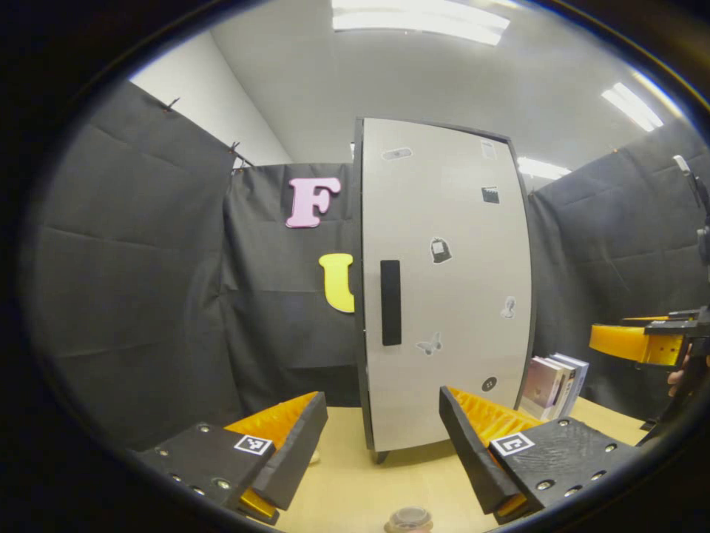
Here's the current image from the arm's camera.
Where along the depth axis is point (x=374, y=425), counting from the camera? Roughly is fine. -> 37 cm
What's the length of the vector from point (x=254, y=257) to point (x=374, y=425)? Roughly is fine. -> 95 cm
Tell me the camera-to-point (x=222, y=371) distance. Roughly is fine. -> 85 cm
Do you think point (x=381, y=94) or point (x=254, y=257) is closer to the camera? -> point (x=254, y=257)
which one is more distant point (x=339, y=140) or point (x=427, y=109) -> point (x=339, y=140)
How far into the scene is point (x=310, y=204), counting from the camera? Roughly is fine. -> 119 cm
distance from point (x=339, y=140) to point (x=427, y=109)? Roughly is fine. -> 114 cm
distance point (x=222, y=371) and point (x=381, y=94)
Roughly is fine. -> 271 cm
